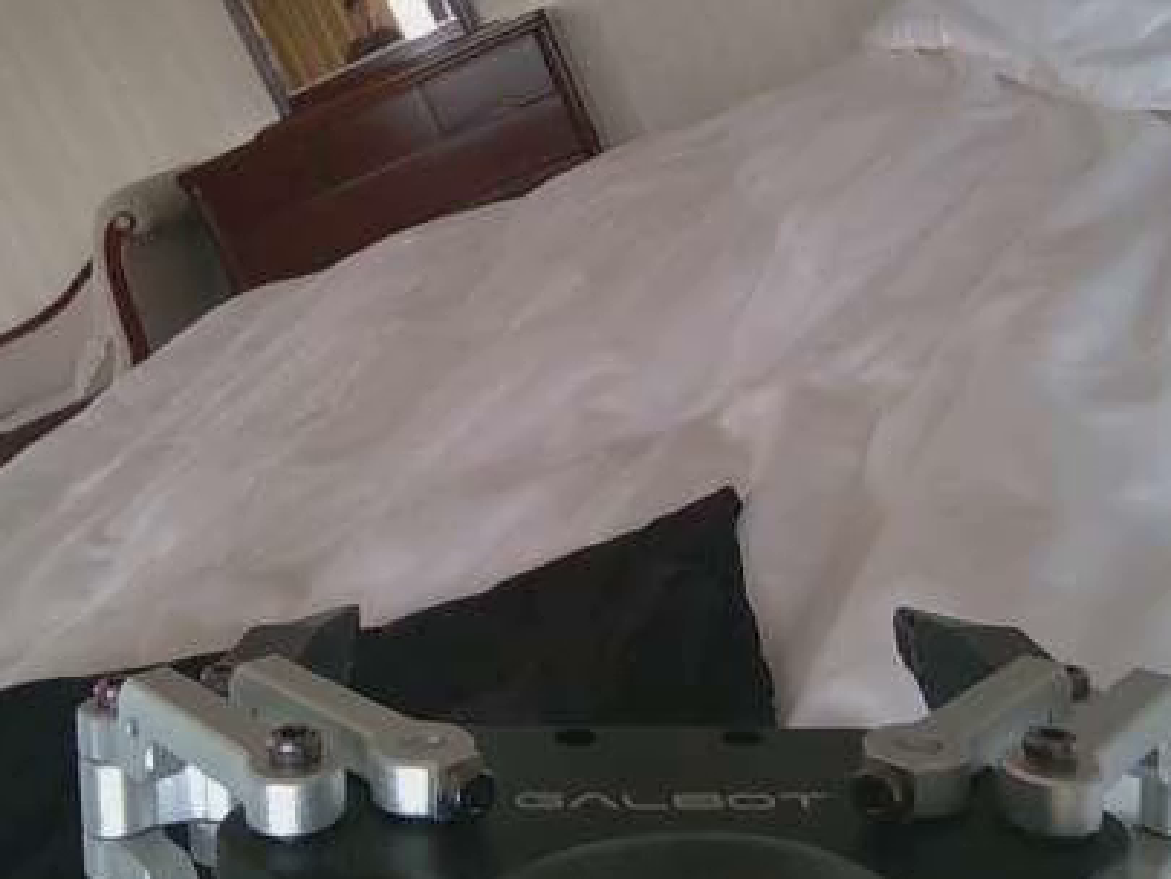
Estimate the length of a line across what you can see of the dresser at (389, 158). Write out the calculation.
Physical size ≈ 114.5 cm
Edge pixels: (213, 234), (571, 80)
Size in the image = √((571 - 213)² + (234 - 80)²) = 390 px
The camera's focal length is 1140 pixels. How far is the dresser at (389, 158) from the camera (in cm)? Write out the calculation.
Depth = focal length × physical size / size in the image = 1140 × 114.5 / 390 = 334.7 cm
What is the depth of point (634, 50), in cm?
358.3
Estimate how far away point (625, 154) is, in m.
1.581
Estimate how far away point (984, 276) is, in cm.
58.2
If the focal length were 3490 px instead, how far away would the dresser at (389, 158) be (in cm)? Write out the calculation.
Depth = focal length × physical size / size in the image = 3490 × 114.5 / 390 = 1024.6 cm
